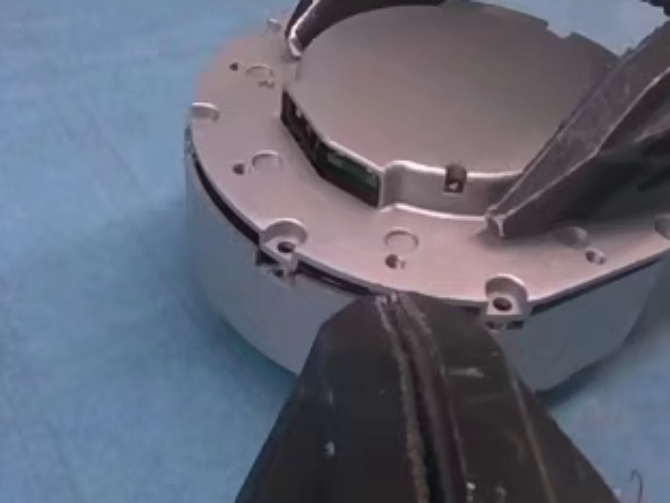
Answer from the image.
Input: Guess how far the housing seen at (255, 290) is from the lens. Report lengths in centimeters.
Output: 14.2 cm.
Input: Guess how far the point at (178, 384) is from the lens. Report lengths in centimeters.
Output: 15.3 cm.
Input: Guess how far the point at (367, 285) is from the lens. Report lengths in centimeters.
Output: 12.9 cm.
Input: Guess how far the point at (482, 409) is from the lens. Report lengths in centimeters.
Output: 7.2 cm.
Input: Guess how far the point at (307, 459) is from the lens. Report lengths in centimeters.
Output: 6.9 cm.
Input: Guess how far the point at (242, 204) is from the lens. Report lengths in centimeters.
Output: 13.9 cm.
